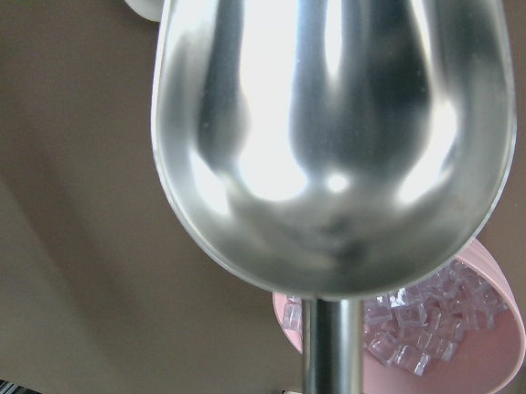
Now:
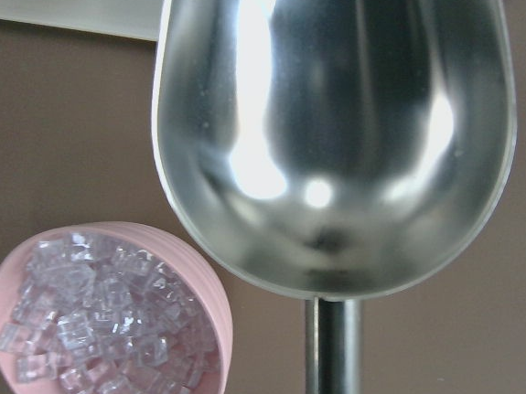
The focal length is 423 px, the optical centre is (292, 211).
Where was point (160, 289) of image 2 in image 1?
hidden
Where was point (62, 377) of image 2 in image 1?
hidden
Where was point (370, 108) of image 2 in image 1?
moved
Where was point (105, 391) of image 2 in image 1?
hidden
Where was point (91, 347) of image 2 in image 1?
hidden
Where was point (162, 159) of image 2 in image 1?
moved
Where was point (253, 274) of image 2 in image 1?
moved
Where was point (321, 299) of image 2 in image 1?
on the gripper
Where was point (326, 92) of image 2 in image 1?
moved
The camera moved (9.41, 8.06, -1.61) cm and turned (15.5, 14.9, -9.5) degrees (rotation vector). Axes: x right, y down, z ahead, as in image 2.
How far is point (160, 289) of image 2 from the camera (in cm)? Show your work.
In image 1: hidden, so can't triangulate
Depth by eye: about 34.5 cm
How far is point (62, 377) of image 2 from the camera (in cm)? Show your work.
In image 1: hidden, so can't triangulate
Depth by eye: about 35.3 cm
